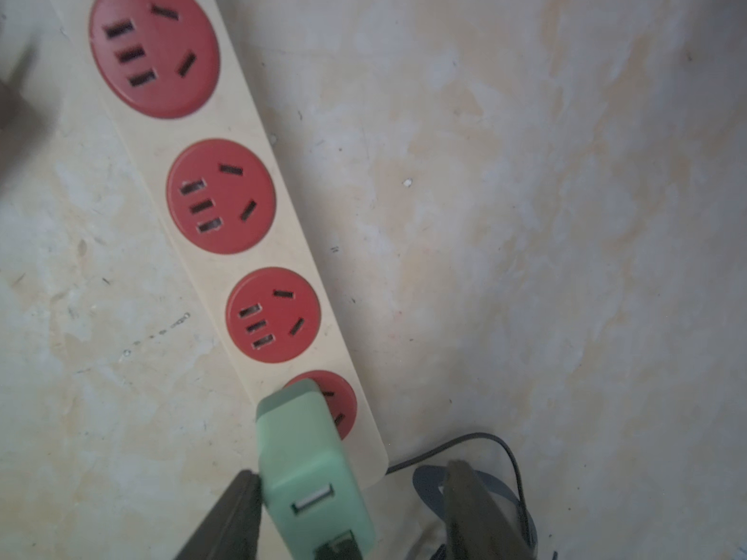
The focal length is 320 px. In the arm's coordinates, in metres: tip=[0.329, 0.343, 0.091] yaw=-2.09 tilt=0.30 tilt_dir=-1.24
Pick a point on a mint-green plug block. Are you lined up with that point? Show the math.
Mint-green plug block: pixel (305, 453)
Where the gripper would land: (340, 475)
Error right in the image ≈ -0.010 m
Error up in the image ≈ 0.006 m
Image right, in the arm's axes = (cos(yaw), sin(yaw)) = (cos(-2.09), sin(-2.09)) = (-0.496, -0.868)
Image up, in the arm's axes = (-sin(yaw), cos(yaw)) = (0.868, -0.496)
Move = error right × image right + error up × image up = -0.010 × (-0.496, -0.868) + 0.006 × (0.868, -0.496) = (0.010, 0.006) m
Goal = tip + move = (0.329, 0.343) + (0.010, 0.006) = (0.339, 0.349) m
Distance to move = √(0.010² + 0.006²) = 0.012 m
Lined up (within 0.02 m)? 0.012 < 0.02, so yes
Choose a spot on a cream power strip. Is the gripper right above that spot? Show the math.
Cream power strip: pixel (186, 126)
Where the gripper would land: (340, 475)
Error right in the image ≈ -0.044 m
Error up in the image ≈ 0.096 m
Image right, in the arm's axes = (cos(yaw), sin(yaw)) = (cos(-2.09), sin(-2.09)) = (-0.496, -0.868)
Image up, in the arm's axes = (-sin(yaw), cos(yaw)) = (0.868, -0.496)
Move = error right × image right + error up × image up = -0.044 × (-0.496, -0.868) + 0.096 × (0.868, -0.496) = (0.105, -0.009) m
Goal = tip + move = (0.329, 0.343) + (0.105, -0.009) = (0.434, 0.334) m
Distance to move = √(0.105² + (-0.009)²) = 0.105 m
Lined up (within 0.02 m)? 0.105 ≥ 0.02, so no
